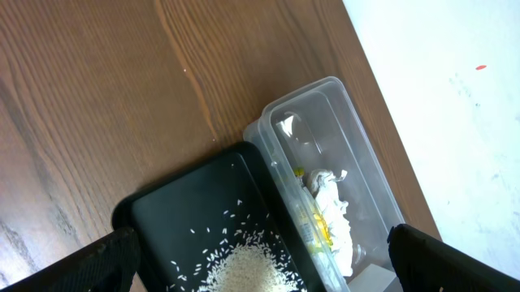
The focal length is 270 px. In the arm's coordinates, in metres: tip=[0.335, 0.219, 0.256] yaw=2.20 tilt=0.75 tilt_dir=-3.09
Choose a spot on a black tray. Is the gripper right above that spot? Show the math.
Black tray: at (183, 205)
Spot straight below the gripper: (164, 201)
Error right in the picture ≈ 0.022 m
Error up in the picture ≈ -0.005 m
Picture right, in the arm's axes = (cos(yaw), sin(yaw)) = (cos(2.20), sin(2.20)) = (-0.589, 0.808)
Picture up, in the arm's axes = (-sin(yaw), cos(yaw)) = (-0.808, -0.589)
Move = error right × picture right + error up × picture up = 0.022 × (-0.589, 0.808) + (-0.005) × (-0.808, -0.589) = (-0.009, 0.021) m
Goal = tip + move = (0.335, 0.219) + (-0.009, 0.021) = (0.326, 0.240) m
Length of the move = √((-0.009)² + 0.021²) = 0.023 m
Lined up (within 0.02 m)? 0.023 ≥ 0.02, so no
